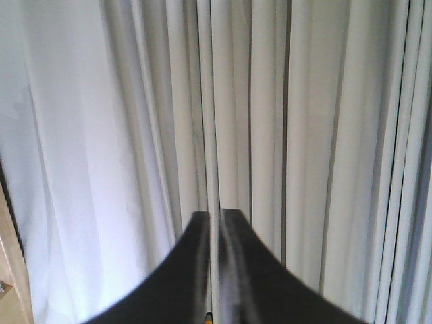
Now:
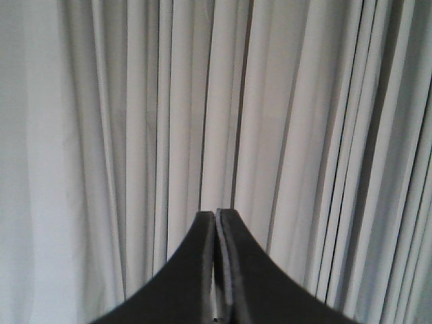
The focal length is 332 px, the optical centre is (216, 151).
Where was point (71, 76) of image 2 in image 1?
[122, 96]
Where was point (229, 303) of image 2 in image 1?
on the gripper
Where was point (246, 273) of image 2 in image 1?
on the gripper
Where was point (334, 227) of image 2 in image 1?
[394, 226]
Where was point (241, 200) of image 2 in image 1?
[292, 203]
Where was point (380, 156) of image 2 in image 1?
out of view
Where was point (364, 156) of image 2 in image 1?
[423, 150]
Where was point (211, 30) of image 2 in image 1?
[250, 35]
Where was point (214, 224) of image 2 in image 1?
on the gripper
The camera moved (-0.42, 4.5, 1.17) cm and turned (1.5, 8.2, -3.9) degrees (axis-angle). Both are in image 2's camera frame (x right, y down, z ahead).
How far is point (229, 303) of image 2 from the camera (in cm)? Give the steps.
In image 1: it moves with the camera, so can't triangulate
Estimated depth: about 6.8 cm
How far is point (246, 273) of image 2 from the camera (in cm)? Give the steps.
In image 1: it moves with the camera, so can't triangulate
Estimated depth: about 7.2 cm
